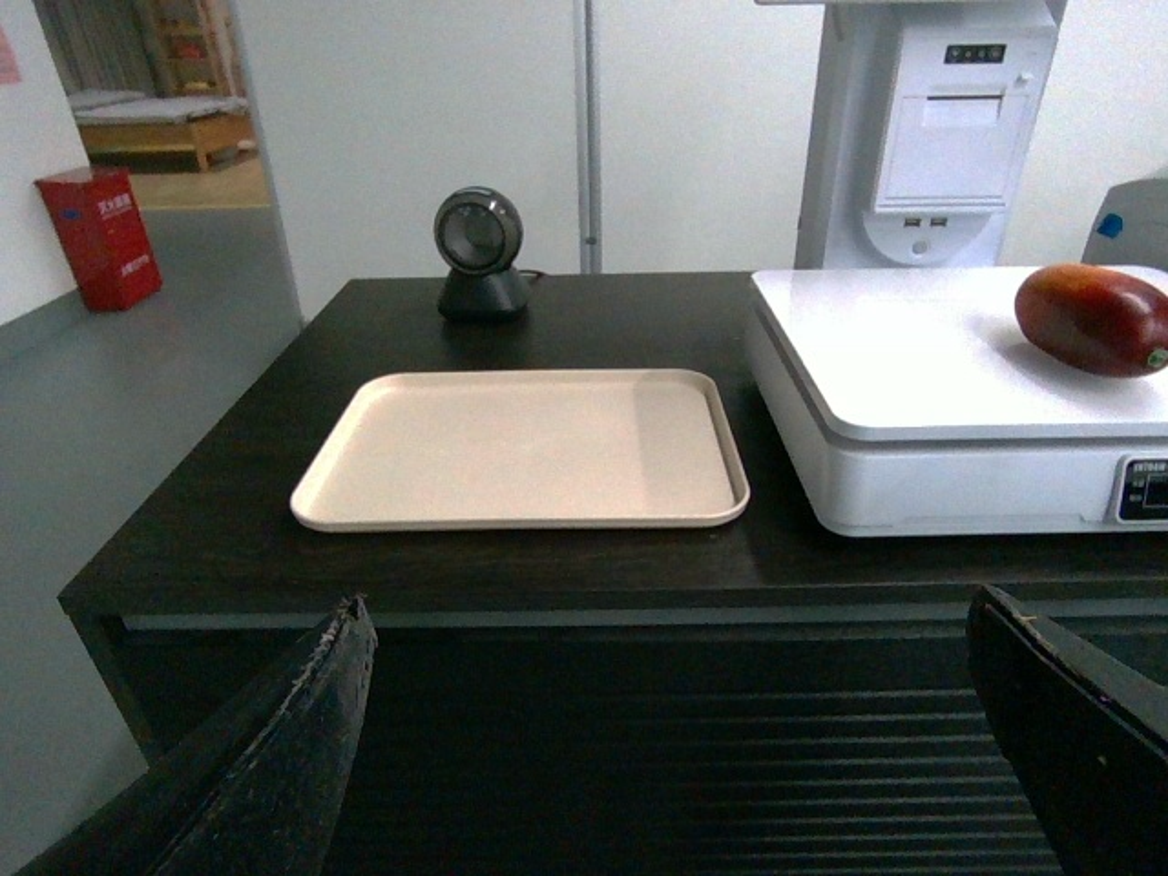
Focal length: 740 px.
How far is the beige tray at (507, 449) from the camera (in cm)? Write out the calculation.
Physical size ≈ 29.9 cm
Opposite edges: (319, 452), (733, 447)
Apparent size = √((733 − 319)² + (452 − 447)²) = 414 px
Distance = focal length × physical size / apparent size = 740 × 29.9 / 414 = 53.4 cm
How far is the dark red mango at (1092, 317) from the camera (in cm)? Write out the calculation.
Physical size ≈ 6.3 cm
Opposite edges: (1086, 371), (1099, 268)
Apparent size = √((1099 − 1086)² + (371 − 268)²) = 104 px
Distance = focal length × physical size / apparent size = 740 × 6.3 / 104 = 44.8 cm
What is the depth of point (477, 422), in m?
0.58
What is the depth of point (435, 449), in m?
0.55
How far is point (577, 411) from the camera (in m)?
0.59
